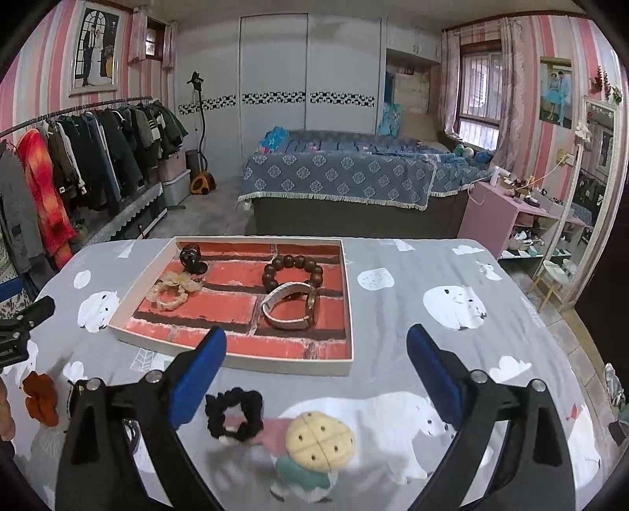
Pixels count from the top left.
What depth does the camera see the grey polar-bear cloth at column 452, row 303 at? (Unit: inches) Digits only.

12.9

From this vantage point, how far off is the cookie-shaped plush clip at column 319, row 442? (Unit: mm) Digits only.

152

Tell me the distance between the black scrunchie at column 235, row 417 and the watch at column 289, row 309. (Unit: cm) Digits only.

16.6

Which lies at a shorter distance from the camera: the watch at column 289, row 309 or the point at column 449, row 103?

watch at column 289, row 309

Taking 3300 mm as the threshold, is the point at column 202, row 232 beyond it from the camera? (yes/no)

no

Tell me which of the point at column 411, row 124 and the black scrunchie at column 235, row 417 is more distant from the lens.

point at column 411, row 124

